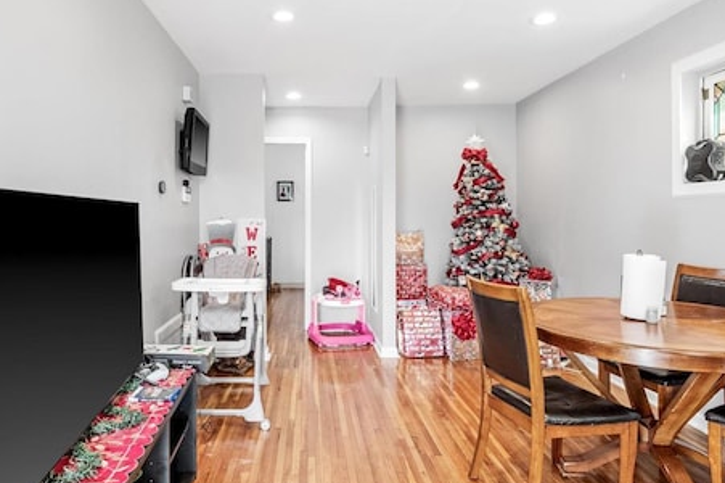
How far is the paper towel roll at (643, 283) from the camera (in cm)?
233.6
